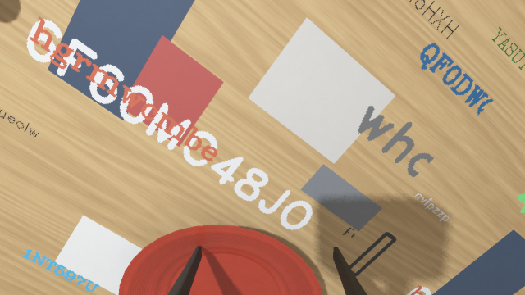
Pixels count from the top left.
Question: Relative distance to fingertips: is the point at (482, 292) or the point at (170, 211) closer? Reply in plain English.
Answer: Relative to the fingertips, the closer of the point at (482, 292) and the point at (170, 211) is the point at (170, 211).

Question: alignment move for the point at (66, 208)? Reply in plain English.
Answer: In the plane normal to the approach direction, the tool must move to align with the point at (66, 208) by 14.4 cm to the left and 2.6 cm up.

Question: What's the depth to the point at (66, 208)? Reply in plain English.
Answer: Looking through the camera, the point at (66, 208) is about 16.7 cm away.

